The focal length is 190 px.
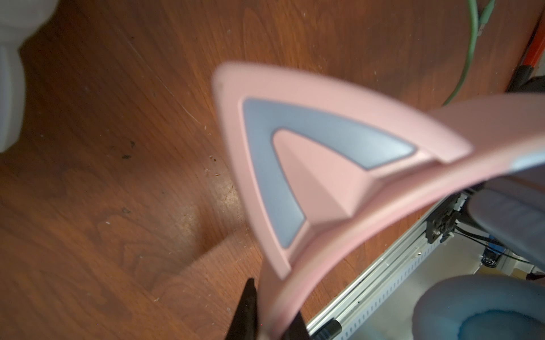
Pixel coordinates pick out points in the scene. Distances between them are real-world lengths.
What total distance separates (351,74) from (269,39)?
0.289ft

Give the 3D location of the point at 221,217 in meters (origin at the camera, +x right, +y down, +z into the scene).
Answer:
(-0.039, 0.033, 0.160)

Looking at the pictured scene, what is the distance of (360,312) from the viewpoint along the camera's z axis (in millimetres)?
339

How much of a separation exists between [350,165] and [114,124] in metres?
0.13

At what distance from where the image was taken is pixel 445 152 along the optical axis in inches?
1.83

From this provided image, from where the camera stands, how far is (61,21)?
0.294 feet

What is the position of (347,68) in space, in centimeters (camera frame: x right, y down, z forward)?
(7.1, -9.0, 17.3)

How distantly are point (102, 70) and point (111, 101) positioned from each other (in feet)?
0.05

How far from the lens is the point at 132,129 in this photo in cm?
11.4

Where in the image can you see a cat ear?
(283,176)

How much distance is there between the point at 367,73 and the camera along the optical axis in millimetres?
186

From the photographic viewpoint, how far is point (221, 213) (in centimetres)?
15.9

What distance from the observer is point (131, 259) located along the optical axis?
0.447ft

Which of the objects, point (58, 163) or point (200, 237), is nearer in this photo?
point (58, 163)

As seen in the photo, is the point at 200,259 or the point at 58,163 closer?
the point at 58,163

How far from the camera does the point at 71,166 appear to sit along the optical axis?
0.350ft

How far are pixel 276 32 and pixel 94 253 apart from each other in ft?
0.61
